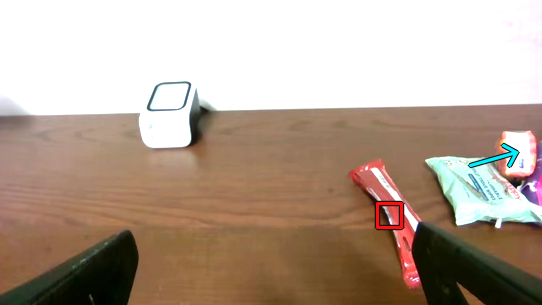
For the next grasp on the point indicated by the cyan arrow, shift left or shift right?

Right

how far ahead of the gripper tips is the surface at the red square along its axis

Roughly 0.175m

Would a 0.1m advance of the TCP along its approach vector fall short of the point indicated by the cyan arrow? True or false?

True

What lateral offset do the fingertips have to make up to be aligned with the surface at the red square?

Right: 0.133m

